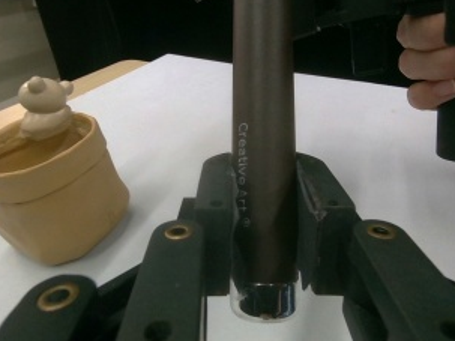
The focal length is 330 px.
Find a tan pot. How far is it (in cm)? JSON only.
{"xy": [47, 182], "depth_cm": 17.8}
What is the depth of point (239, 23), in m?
0.08
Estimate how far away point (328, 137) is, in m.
0.35
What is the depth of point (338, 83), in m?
0.47
